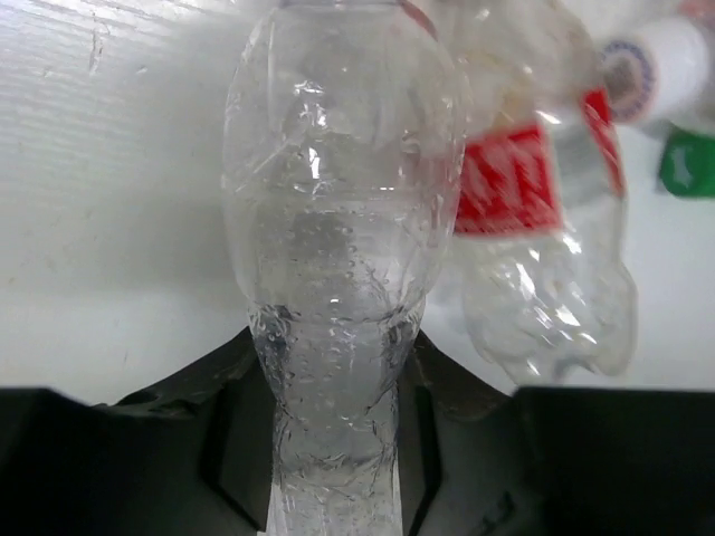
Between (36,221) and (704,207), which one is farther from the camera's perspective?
(704,207)

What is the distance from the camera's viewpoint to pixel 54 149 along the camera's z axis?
5.05 inches

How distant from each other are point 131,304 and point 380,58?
0.393 ft

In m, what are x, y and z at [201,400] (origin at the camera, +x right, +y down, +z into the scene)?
(-0.026, 0.021, 0.072)

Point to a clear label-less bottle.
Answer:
[335, 223]

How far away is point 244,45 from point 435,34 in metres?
0.062

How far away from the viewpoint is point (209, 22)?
128 mm

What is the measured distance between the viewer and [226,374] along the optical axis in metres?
0.088

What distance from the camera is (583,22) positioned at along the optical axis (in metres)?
0.166

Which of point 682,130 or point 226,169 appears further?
point 682,130

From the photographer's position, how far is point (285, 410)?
5.04 inches

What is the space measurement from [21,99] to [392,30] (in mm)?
112

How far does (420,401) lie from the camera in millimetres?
80

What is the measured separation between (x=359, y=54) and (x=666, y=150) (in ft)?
0.519

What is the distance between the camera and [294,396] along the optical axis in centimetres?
12.9

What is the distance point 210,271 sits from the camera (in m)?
0.159

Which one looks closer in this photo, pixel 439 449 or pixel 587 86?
pixel 439 449

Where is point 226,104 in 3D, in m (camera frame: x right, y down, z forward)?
(-0.041, -0.053, 0.138)
